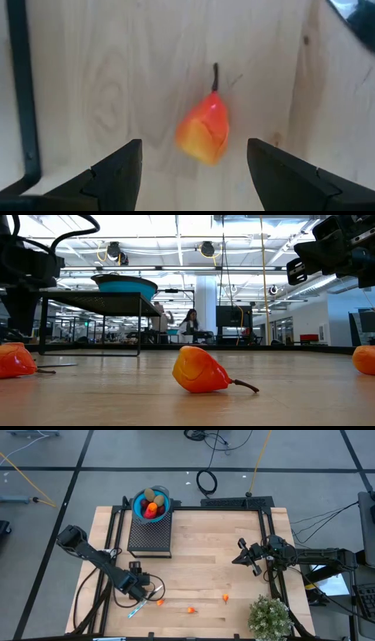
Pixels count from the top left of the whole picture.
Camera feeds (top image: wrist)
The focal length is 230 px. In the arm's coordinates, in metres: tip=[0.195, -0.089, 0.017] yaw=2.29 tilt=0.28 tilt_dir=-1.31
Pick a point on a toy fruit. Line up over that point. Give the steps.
Toy fruit: at (204, 126)
Spot straight below the gripper: (193, 146)
Gap right in the image ≈ 0.005 m
Gap up in the image ≈ 0.009 m
Image right, in the arm's axes = (cos(yaw), sin(yaw)) = (cos(2.29), sin(2.29)) = (-0.659, 0.752)
Image up, in the arm's axes = (-sin(yaw), cos(yaw)) = (-0.752, -0.659)
Move = gap right × image right + gap up × image up = 0.005 × (-0.659, 0.752) + 0.009 × (-0.752, -0.659) = (-0.010, -0.002) m
New position = tip + move = (0.195, -0.089) + (-0.010, -0.002) = (0.185, -0.091) m
Length of the move = √((-0.010)² + (-0.002)²) = 0.010 m
Lined up before the move (within 0.02 m)? 0.010 < 0.02, so yes
